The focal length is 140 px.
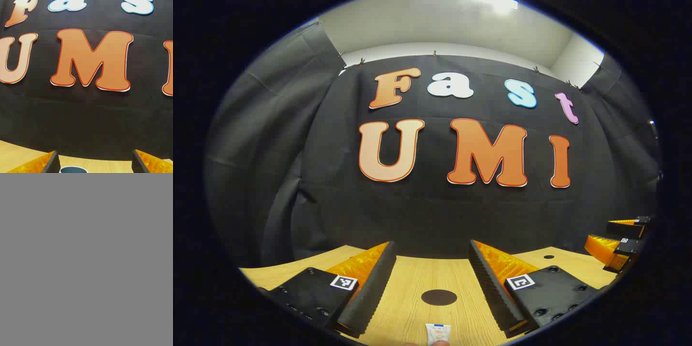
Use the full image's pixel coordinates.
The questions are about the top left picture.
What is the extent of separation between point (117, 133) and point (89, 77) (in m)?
0.312

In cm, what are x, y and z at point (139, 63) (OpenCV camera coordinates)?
(23.2, -11.8, 58.2)

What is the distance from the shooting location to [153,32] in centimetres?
58.2

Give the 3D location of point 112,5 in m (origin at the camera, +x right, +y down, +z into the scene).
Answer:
(0.132, -0.491, 0.627)

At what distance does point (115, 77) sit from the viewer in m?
0.597

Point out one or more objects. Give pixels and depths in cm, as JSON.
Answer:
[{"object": "booth wall", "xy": [93, 124], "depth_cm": 61.5}]

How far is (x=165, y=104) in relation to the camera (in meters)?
0.556

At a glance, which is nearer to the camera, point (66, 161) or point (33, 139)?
point (66, 161)

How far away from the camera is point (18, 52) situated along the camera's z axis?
2.243 feet

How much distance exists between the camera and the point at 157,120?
22.13 inches

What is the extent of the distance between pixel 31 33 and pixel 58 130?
0.592 m

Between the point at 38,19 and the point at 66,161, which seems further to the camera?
the point at 38,19

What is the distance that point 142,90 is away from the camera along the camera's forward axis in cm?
57.7

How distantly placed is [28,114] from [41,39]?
441mm

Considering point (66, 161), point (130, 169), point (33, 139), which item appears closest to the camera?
point (130, 169)

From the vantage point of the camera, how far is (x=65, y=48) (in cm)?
63.7

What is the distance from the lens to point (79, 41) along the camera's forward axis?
62.9cm

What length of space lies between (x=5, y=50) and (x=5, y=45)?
0.043m
